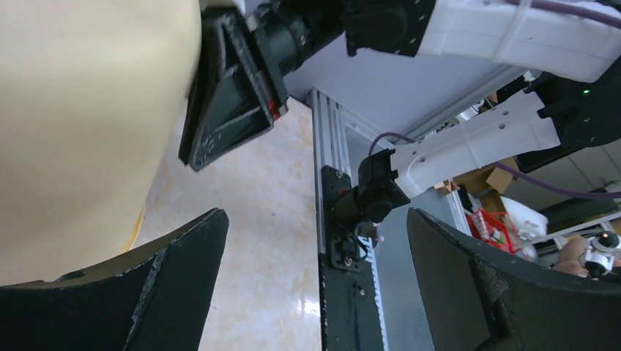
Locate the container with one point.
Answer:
(88, 110)

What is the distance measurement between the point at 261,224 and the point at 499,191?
313.4 centimetres

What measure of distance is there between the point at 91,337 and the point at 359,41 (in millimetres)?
290

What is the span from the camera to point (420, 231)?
0.423 ft

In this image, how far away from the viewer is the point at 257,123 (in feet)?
0.944

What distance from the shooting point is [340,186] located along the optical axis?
0.601 m

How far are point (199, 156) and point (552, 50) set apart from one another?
0.333 metres

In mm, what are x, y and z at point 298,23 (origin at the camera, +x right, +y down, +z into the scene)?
(-16, -137, 283)

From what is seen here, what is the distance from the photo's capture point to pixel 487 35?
0.285 m

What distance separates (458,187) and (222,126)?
309.9 cm

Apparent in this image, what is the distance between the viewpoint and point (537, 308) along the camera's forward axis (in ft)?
0.201

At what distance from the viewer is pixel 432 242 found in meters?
0.116

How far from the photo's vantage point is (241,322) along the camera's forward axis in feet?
1.197

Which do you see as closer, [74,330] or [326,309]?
[74,330]

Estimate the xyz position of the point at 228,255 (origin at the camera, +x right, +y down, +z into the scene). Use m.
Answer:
(-0.109, 0.100, 0.393)

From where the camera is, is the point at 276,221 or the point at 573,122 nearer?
the point at 573,122

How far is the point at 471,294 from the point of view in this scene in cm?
8.7

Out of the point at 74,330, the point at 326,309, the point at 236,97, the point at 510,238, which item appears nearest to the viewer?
the point at 74,330
